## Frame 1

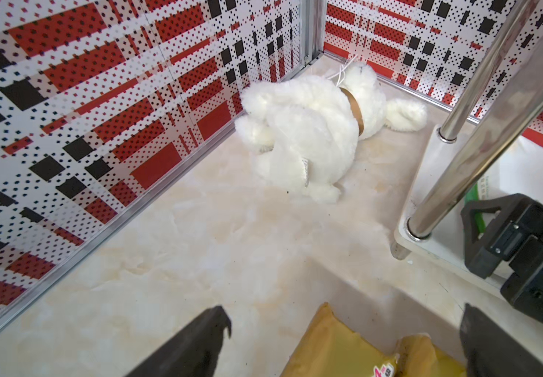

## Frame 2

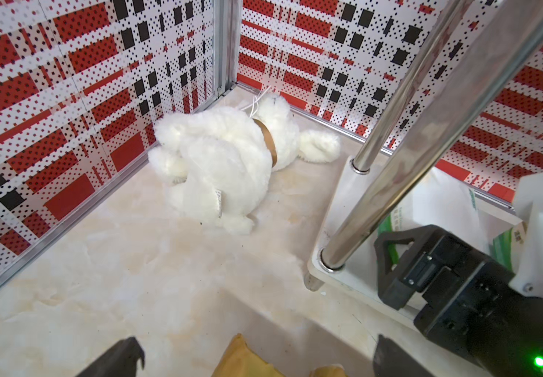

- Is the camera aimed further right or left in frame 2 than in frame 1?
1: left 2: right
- 2: right
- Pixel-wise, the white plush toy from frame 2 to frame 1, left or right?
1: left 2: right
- 2: right
